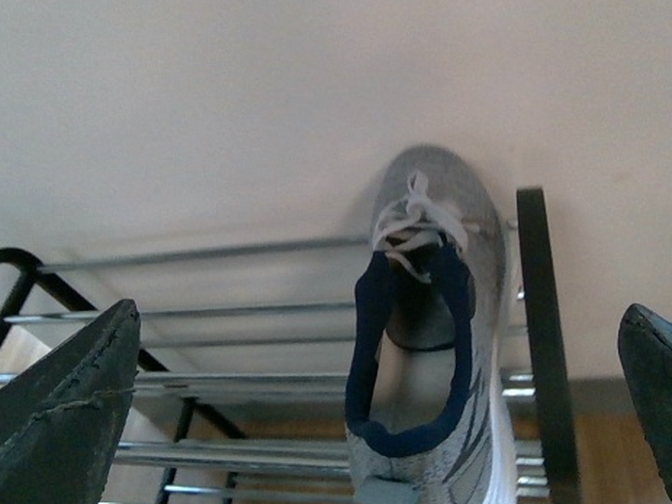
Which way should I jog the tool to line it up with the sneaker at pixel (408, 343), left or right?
Confirmed: right.
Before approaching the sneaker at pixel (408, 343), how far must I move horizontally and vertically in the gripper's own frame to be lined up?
You'd move 3.3 centimeters to the right and 16.1 centimeters down.
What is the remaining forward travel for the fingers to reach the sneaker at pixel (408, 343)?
About 15.5 centimeters, forward only.
